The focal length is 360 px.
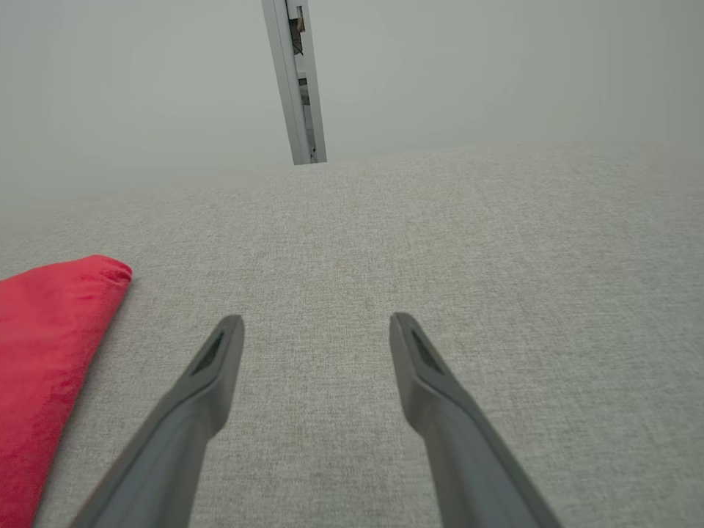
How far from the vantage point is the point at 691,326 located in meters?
0.19

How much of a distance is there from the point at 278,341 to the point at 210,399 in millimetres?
119

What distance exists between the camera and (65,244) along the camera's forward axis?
0.30 metres

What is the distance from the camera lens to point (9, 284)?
0.687ft

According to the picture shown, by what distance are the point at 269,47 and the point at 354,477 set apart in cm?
60.6

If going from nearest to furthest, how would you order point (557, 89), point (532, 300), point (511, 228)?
point (532, 300) < point (511, 228) < point (557, 89)

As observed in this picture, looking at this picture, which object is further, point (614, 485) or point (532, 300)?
point (532, 300)

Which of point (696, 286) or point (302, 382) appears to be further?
point (696, 286)

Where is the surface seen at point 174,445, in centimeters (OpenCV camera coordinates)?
(-3.2, 3.3, 6.2)

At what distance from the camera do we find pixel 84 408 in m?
0.17

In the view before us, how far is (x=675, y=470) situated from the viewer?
0.470 feet

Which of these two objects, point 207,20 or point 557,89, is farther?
point 557,89

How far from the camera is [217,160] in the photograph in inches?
25.83

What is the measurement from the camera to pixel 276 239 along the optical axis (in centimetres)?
26.7

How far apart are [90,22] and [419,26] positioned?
508mm

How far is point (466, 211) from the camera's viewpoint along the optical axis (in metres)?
0.28

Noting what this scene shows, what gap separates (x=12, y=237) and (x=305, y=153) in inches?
18.32

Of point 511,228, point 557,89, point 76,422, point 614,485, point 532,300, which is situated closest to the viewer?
point 614,485

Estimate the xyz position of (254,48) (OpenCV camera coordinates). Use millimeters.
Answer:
(-154, -341, 552)

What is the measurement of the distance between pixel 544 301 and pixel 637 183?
0.593 ft

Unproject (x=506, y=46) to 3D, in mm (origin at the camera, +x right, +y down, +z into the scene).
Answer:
(235, -333, 573)

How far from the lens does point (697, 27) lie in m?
0.56

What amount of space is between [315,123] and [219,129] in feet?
0.57
